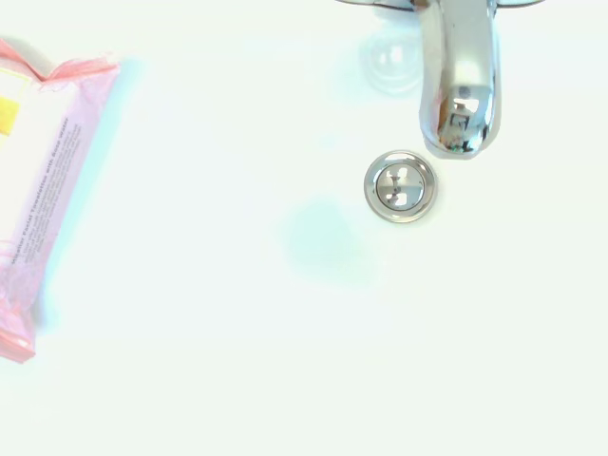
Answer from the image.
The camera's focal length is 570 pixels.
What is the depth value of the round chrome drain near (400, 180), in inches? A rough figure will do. It's about 19 in away.
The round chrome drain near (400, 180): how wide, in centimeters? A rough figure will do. That'd be about 6 cm.
